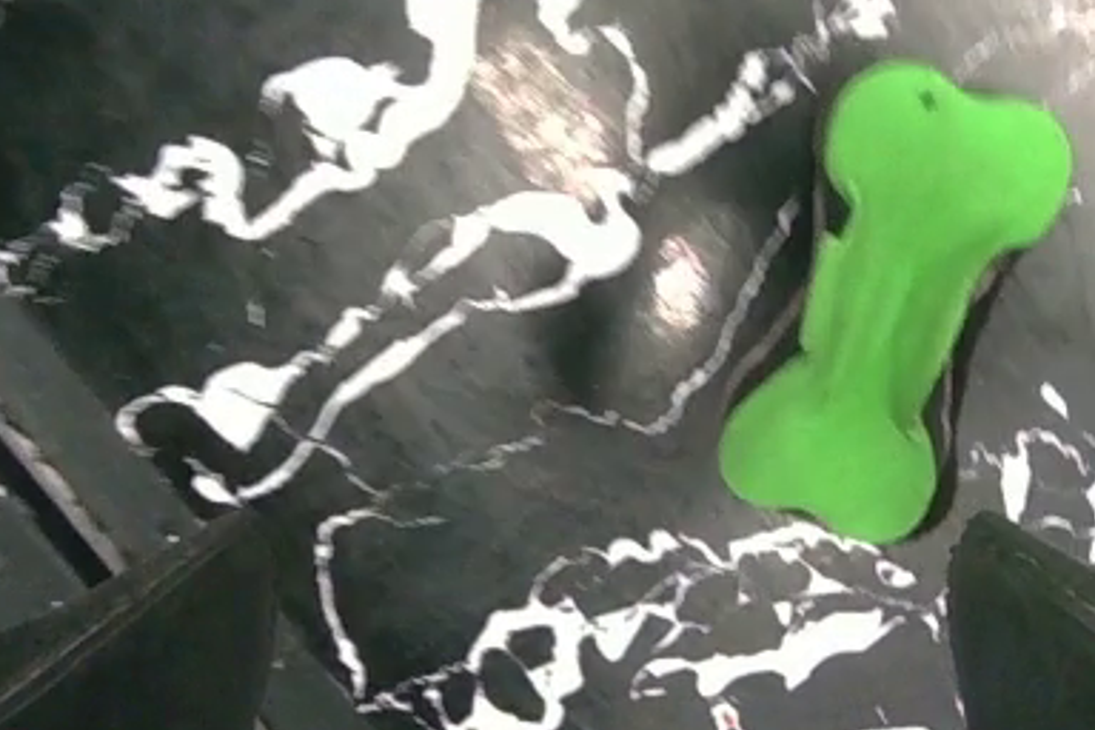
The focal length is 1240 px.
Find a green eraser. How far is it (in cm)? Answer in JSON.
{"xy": [945, 155], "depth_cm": 18.1}
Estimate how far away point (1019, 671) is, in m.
0.121
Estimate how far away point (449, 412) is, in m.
0.231
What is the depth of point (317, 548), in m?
0.245
